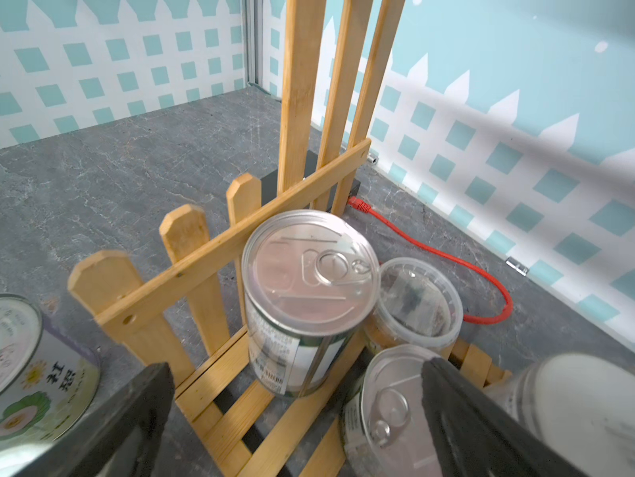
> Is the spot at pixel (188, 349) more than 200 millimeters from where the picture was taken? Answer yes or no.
yes
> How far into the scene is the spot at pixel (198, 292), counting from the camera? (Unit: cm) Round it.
Estimated at 16 centimeters.
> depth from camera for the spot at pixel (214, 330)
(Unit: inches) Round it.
The spot at pixel (214, 330) sits about 8 inches away.
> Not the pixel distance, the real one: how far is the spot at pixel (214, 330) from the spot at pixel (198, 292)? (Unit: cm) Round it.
About 6 centimeters, straight-line.
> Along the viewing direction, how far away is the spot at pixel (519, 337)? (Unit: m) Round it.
I'd say 0.31 meters.
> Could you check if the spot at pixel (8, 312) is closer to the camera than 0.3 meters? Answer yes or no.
yes
